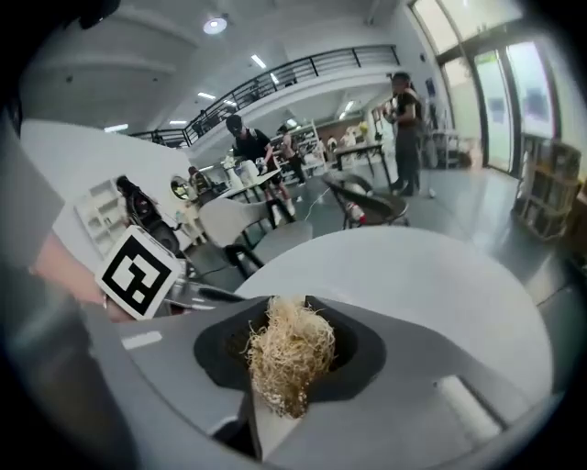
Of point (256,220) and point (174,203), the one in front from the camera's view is point (256,220).
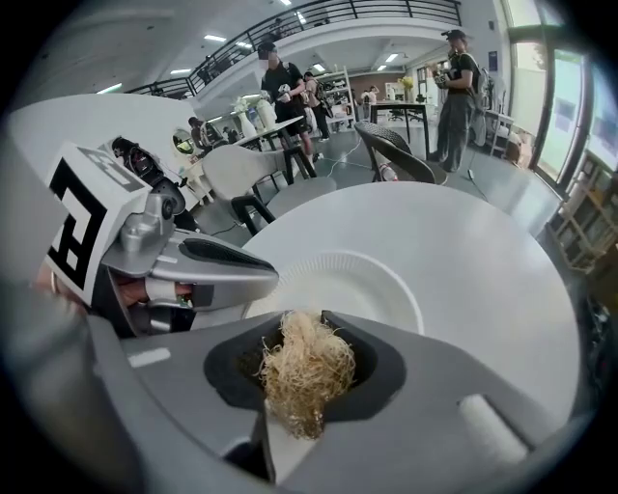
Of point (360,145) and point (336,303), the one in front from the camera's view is point (336,303).
